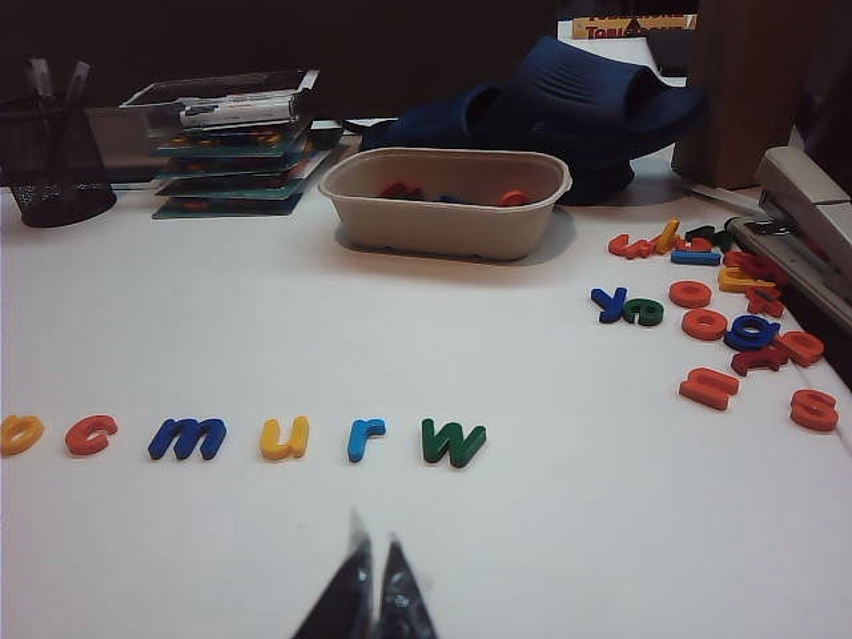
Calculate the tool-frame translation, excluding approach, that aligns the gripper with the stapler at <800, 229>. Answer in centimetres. right by 24.0 cm, then down by 7.6 cm
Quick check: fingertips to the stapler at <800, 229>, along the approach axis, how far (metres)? 0.309 m
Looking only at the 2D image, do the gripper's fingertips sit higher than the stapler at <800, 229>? no
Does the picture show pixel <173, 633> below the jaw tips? yes
